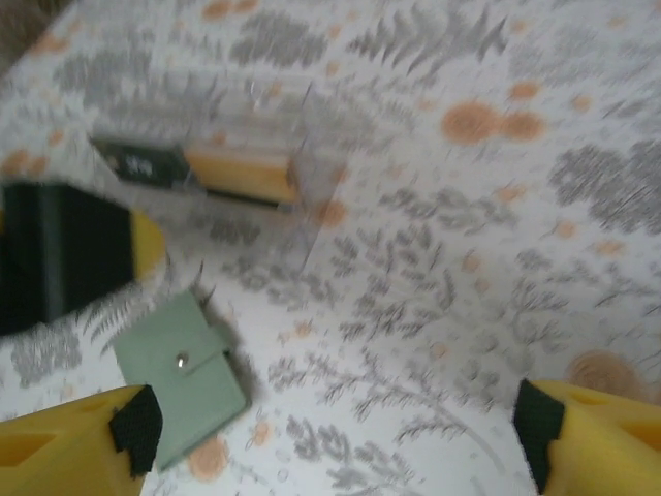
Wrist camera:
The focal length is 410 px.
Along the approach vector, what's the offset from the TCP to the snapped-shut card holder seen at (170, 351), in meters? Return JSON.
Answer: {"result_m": 0.167}
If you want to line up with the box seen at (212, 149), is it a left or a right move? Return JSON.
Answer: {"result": "left"}
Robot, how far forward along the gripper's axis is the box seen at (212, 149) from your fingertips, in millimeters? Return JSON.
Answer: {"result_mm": 223}
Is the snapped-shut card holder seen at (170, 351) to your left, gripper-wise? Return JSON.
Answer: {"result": true}
